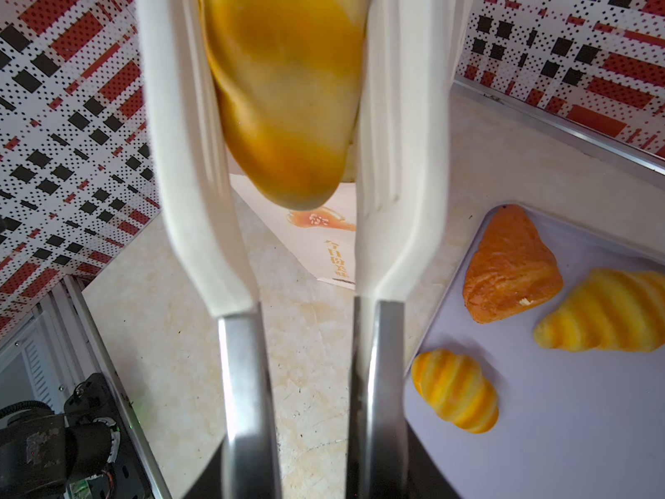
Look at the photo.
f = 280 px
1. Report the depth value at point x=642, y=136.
0.406 metres from the camera.
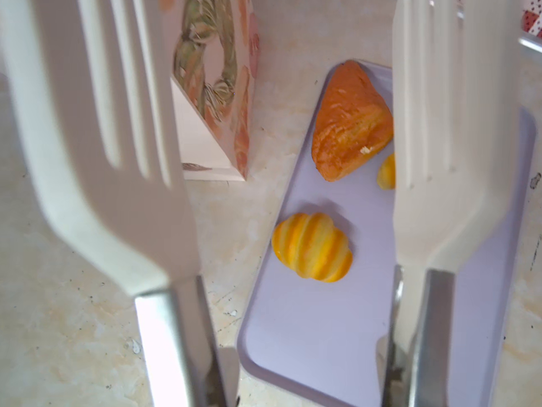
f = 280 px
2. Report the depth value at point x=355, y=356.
0.291 metres from the camera.
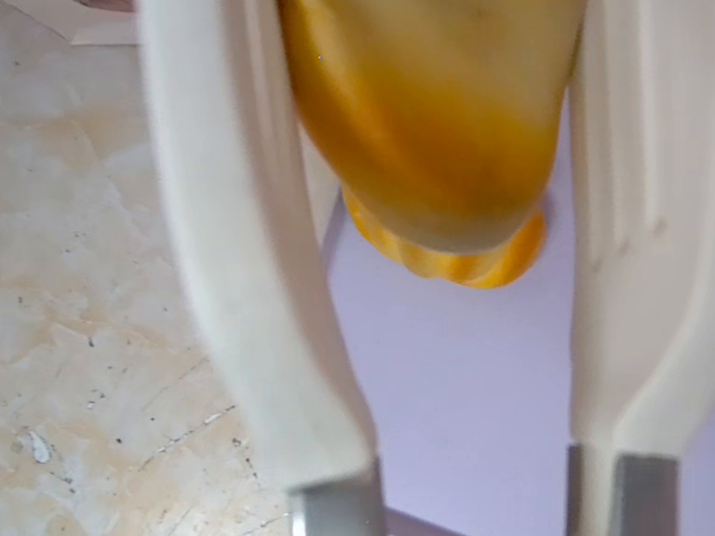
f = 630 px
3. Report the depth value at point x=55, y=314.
0.352 metres from the camera.
